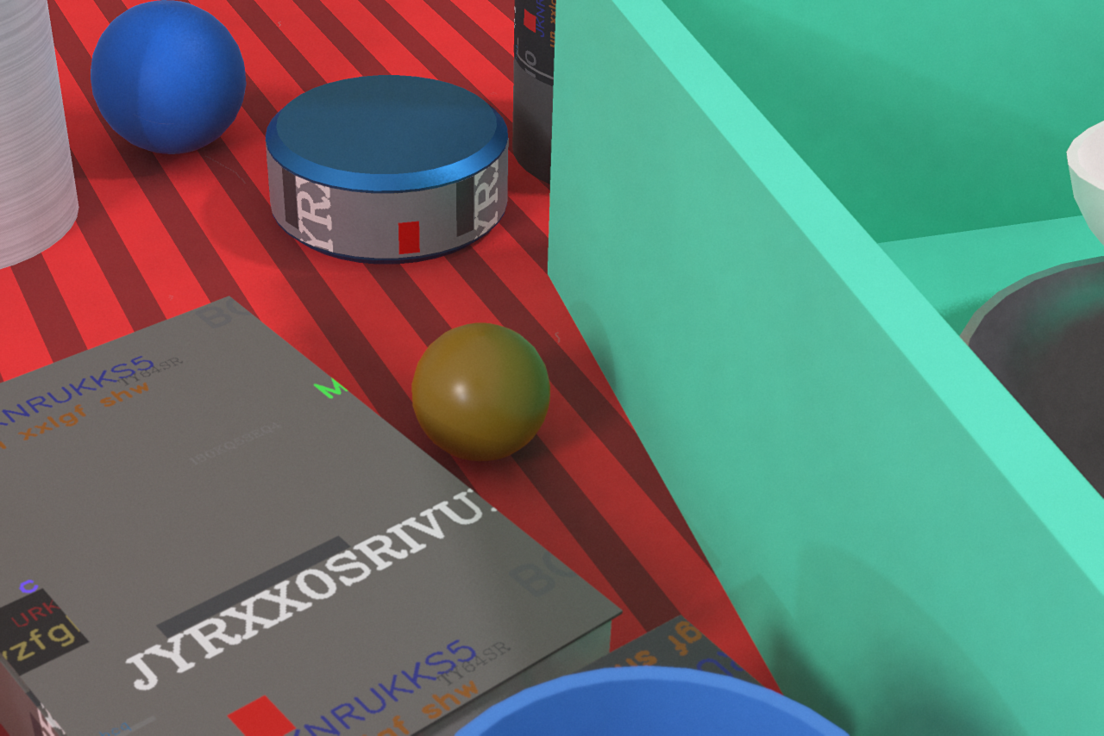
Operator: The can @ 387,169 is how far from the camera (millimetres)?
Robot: ~556 mm
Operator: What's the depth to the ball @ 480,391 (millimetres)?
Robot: ~460 mm
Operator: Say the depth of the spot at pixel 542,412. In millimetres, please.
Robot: ~472 mm
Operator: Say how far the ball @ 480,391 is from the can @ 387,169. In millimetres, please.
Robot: ~126 mm
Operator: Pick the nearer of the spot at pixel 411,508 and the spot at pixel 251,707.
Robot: the spot at pixel 251,707
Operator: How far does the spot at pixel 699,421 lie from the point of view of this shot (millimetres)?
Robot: ~443 mm
